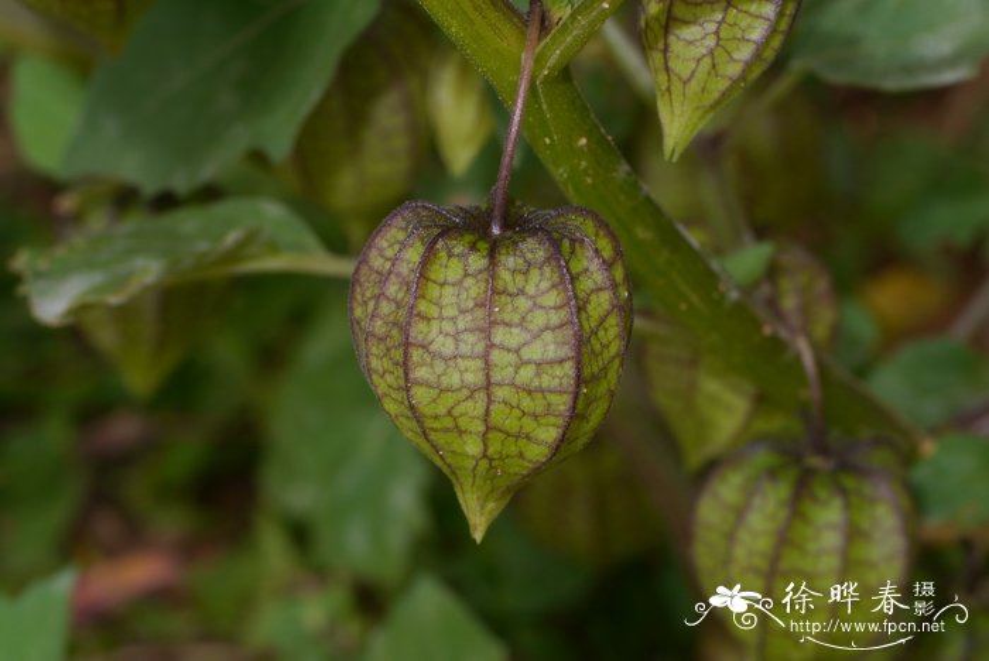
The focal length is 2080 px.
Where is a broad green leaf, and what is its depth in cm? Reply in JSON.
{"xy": [161, 254], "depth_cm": 24.1}
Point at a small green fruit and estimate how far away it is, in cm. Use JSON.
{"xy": [492, 338], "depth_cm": 19.2}
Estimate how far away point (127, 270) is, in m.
0.238
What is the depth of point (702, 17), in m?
0.202
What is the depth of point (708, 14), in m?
0.202
